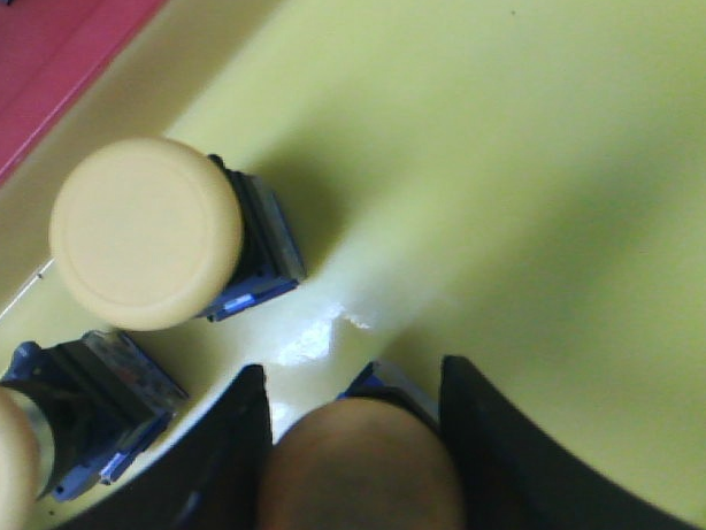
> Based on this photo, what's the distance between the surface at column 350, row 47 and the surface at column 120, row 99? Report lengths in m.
0.074 m or so.
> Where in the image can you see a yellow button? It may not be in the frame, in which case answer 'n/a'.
column 359, row 470
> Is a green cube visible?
No
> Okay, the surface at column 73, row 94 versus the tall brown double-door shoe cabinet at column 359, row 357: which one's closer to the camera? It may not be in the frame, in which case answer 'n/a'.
n/a
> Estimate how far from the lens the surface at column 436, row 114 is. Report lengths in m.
0.180 m from the camera.
